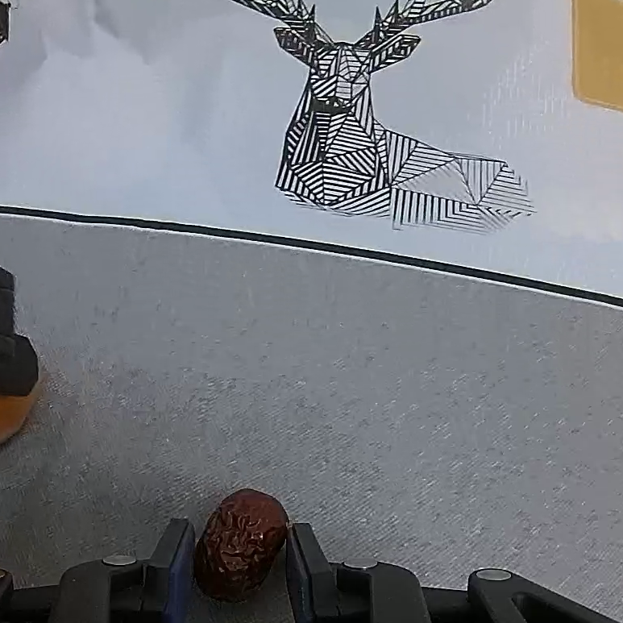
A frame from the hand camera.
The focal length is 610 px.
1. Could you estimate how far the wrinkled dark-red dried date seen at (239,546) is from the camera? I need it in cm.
13.8 centimetres
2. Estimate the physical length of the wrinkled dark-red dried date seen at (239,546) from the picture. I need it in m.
0.030 metres
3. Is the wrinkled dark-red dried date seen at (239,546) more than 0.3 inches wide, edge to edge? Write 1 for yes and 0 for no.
1
